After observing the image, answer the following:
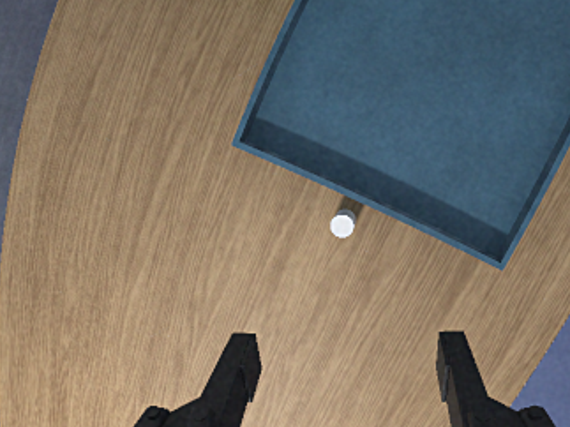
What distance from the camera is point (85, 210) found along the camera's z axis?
17.46 inches

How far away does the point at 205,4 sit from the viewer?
0.38 metres

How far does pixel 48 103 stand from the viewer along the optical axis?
0.43m

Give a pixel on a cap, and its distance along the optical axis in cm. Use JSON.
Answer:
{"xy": [343, 223], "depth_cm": 36.4}

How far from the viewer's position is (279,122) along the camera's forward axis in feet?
1.25

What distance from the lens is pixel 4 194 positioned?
2.123 feet

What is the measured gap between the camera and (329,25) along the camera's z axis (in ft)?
1.18

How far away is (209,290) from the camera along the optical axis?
0.43 meters

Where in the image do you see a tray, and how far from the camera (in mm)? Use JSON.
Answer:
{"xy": [443, 52], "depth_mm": 342}

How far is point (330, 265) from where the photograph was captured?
39.9 cm

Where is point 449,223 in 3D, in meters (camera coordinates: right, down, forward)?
(0.133, 0.006, 0.366)
